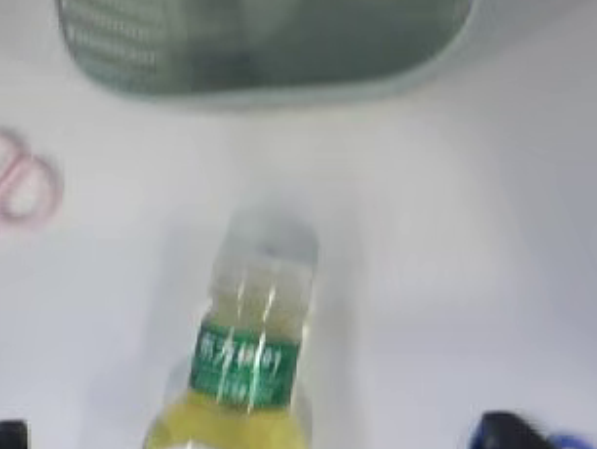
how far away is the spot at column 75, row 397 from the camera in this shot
42.4 cm.
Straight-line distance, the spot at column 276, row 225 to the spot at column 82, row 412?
12.2 cm.
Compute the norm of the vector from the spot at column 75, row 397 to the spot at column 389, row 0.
22.0 cm.
